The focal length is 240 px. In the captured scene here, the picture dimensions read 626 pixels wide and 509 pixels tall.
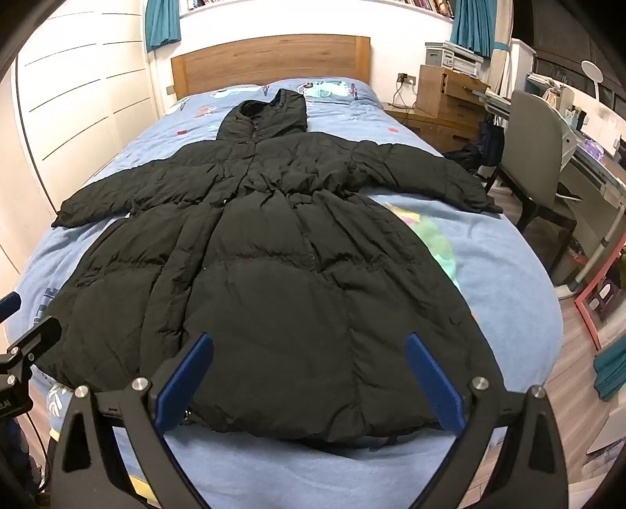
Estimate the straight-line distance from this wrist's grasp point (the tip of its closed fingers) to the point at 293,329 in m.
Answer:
0.101

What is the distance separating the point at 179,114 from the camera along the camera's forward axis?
3.662 ft

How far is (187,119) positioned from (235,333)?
1321 millimetres

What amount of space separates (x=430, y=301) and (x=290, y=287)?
0.157 m

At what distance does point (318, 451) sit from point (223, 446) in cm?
8.8

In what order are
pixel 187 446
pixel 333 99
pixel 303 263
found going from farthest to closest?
1. pixel 333 99
2. pixel 303 263
3. pixel 187 446

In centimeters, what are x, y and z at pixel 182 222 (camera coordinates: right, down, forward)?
(-19.0, -6.2, 32.2)

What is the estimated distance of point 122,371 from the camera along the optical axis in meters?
0.178

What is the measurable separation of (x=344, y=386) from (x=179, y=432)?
0.177 m

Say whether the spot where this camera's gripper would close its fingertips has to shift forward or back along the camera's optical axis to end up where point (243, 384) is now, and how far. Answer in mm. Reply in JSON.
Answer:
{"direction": "forward", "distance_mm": 54}

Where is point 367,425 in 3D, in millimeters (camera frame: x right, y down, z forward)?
(49, 136, 166)

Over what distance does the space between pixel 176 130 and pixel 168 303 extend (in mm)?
1059

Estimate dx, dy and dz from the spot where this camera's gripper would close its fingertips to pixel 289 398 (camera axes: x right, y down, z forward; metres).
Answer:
(-0.018, 0.077, 0.050)

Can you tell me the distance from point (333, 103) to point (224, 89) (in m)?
0.741

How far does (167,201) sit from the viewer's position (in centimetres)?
39.1

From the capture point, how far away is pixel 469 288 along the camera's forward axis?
30.0cm

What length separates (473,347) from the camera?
20.1cm

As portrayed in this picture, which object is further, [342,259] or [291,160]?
[291,160]

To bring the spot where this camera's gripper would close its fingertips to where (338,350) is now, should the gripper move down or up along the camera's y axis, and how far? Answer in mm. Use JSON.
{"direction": "down", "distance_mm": 46}

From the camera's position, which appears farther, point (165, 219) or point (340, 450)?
point (165, 219)

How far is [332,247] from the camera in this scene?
0.296 meters

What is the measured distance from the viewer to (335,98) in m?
1.169

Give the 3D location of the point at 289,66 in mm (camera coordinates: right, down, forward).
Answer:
(-152, -1489, 1365)

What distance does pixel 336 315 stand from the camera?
0.791ft

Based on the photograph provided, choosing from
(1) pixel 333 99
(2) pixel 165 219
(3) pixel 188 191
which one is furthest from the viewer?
(1) pixel 333 99

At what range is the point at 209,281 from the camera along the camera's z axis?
0.822ft

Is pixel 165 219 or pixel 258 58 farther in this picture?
pixel 258 58
